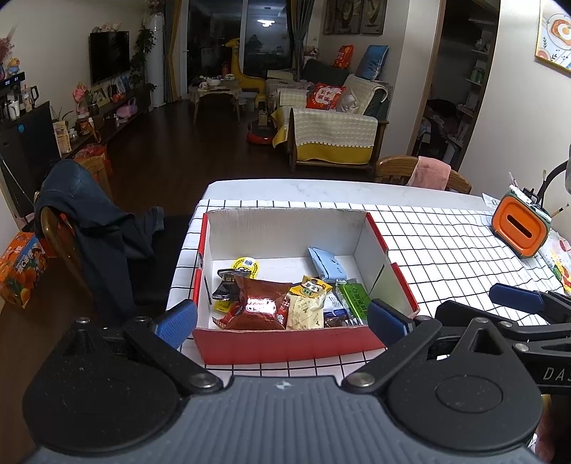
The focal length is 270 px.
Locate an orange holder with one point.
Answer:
(519, 228)

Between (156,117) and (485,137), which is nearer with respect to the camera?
(485,137)

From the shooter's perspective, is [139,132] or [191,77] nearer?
[139,132]

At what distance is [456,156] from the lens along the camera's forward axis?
105.70 inches

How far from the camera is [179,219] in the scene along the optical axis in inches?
38.25

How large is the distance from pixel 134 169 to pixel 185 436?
2552 mm

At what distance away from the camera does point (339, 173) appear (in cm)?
220.1

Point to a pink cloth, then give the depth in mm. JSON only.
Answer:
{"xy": [428, 171], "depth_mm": 880}

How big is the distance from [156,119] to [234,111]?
1.142 meters

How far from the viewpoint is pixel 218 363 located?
12.66 inches

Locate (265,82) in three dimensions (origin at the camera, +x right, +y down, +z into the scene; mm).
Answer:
(-293, -2614, 3949)

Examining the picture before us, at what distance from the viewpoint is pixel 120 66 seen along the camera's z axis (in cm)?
266.4

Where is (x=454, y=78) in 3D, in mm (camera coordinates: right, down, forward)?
(2305, -2152, 2562)

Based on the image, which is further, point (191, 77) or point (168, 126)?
point (191, 77)

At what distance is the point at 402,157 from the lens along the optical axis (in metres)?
0.872

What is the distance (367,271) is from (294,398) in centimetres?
41.5

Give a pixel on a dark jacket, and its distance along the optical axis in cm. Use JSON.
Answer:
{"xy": [93, 228], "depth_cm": 64.6}

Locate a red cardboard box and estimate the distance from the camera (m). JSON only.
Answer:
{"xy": [285, 344], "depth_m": 0.295}

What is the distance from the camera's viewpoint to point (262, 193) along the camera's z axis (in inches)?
25.27

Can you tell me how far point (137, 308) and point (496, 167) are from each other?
5.325 ft

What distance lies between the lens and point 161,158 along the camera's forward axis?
90.53 inches
